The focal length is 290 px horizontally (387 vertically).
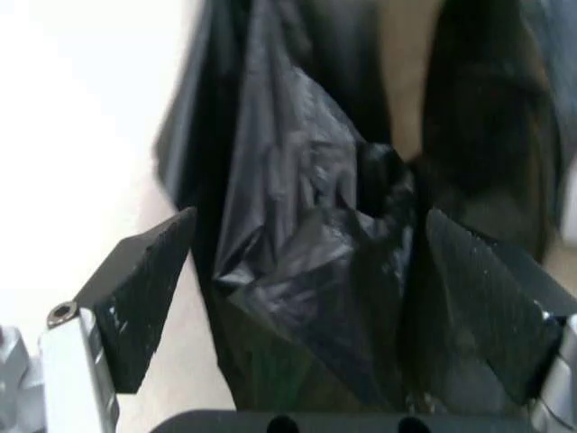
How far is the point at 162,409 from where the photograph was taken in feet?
1.025

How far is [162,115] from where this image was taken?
0.269 meters

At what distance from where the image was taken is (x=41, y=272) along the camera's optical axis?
237 mm

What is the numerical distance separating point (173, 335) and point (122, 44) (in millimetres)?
213

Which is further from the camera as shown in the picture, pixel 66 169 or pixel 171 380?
pixel 171 380

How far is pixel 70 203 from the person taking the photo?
24.0cm

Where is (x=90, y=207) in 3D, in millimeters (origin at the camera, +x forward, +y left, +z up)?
(249, 168, 7)

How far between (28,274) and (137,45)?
16.6 centimetres

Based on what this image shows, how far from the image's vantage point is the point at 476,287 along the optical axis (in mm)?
94

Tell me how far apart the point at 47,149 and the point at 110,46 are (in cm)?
7.9

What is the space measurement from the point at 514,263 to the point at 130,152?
276 millimetres

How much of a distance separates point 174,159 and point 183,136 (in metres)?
0.015

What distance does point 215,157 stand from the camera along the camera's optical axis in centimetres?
24.4

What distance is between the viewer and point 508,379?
8.2 cm

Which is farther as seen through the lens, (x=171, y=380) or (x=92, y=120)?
(x=171, y=380)

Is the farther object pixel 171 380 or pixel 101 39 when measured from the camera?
pixel 171 380

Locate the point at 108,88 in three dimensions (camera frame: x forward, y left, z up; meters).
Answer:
(0.243, 0.149, 0.082)

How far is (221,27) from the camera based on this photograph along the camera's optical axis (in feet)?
0.804

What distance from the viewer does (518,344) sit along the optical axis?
0.257 ft

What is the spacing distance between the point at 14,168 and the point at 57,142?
0.030 meters

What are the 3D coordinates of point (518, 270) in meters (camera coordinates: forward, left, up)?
(0.082, -0.066, -0.011)
